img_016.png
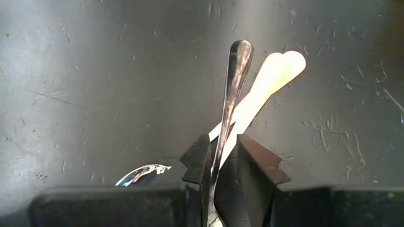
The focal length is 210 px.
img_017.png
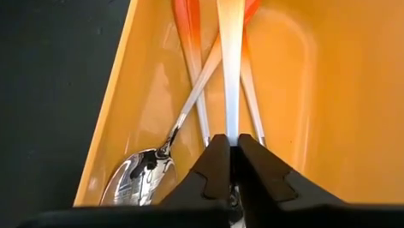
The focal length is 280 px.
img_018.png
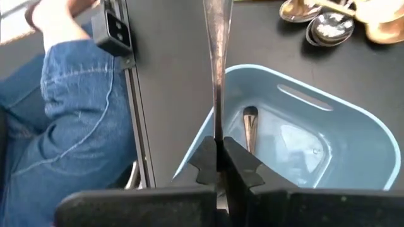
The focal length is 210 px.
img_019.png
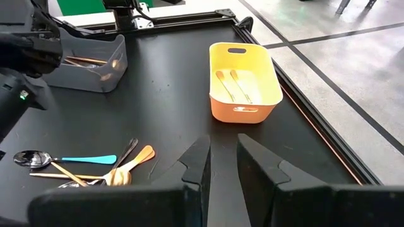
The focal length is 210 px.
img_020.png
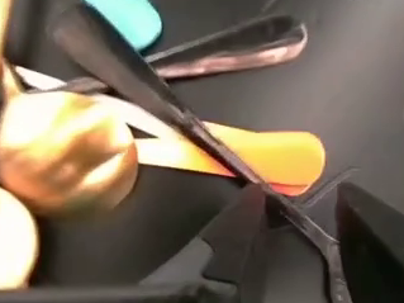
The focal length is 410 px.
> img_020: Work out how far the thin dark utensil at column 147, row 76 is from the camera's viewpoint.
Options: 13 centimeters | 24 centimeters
13 centimeters
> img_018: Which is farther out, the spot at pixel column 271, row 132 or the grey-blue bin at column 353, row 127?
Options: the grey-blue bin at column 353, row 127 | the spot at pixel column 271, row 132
the spot at pixel column 271, row 132
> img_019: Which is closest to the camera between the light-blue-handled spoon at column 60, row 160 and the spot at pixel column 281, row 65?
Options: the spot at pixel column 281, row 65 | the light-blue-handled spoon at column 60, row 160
the light-blue-handled spoon at column 60, row 160
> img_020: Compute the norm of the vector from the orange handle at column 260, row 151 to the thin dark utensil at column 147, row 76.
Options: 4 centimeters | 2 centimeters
4 centimeters
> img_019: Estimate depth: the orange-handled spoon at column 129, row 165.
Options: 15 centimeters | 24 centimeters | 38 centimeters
38 centimeters
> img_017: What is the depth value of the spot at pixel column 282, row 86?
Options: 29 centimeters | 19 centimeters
19 centimeters
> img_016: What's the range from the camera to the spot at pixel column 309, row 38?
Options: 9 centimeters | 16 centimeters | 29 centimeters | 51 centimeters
16 centimeters
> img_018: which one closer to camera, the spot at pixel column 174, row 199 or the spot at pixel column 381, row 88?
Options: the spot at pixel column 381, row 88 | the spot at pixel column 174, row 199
the spot at pixel column 174, row 199
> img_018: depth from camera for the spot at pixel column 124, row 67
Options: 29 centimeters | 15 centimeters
29 centimeters
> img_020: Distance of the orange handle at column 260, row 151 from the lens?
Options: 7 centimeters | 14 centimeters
14 centimeters
